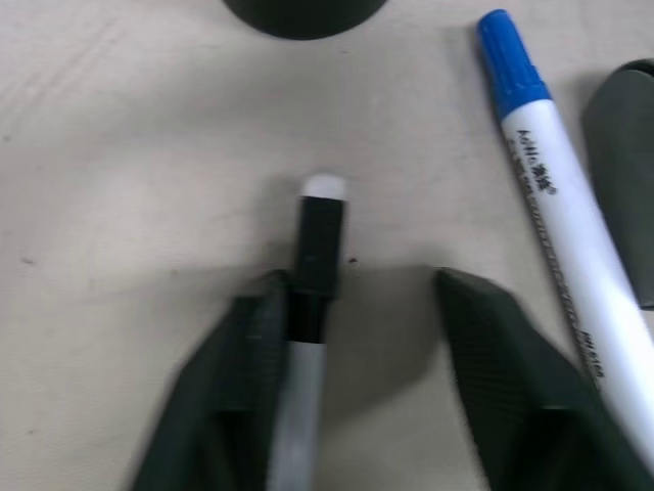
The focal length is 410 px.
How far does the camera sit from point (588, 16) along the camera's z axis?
0.391ft

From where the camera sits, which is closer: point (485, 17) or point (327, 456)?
point (327, 456)

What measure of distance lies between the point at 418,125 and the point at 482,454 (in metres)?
0.08

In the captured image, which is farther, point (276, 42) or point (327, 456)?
point (276, 42)

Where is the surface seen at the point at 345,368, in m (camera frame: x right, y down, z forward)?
(0.005, 0.028, 0.094)

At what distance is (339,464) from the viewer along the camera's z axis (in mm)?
89

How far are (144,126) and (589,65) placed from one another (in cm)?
12.9

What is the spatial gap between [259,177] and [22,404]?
8.0cm

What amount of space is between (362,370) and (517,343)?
0.123ft

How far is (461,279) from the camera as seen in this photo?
93 millimetres

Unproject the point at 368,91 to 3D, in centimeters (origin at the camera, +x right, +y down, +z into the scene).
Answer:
(1.2, -4.5, 11.5)

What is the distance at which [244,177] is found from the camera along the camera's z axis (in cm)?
10.8

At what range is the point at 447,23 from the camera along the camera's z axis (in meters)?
0.12

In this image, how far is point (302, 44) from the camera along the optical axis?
11.9 cm

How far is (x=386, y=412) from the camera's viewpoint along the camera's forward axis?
92 mm

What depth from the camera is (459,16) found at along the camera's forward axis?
0.12 m

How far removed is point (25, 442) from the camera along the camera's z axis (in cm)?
9.4

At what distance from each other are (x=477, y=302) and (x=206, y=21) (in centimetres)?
11.2

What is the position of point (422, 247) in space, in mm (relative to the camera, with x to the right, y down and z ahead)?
(25, 0, 103)

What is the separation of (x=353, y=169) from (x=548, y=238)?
5.3cm
